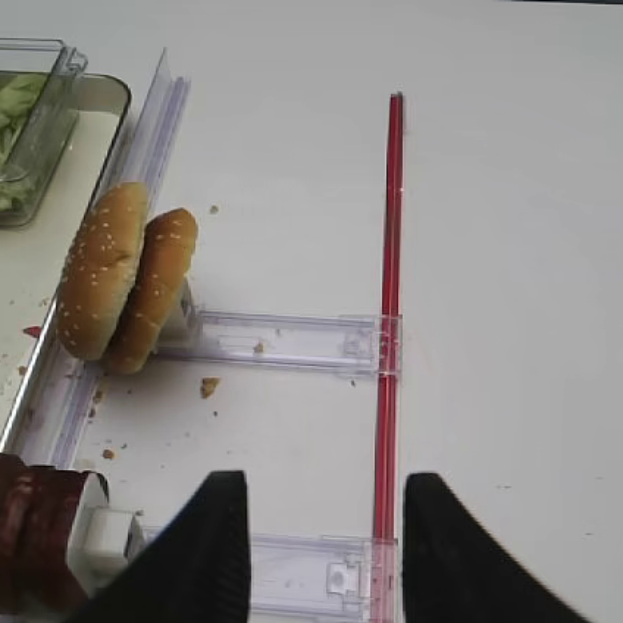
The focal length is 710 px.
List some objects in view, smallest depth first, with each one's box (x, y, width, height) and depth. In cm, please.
sesame burger bun: [56, 182, 92, 179], 32.3 cm
sesame burger bun: [101, 209, 97, 166], 34.4 cm

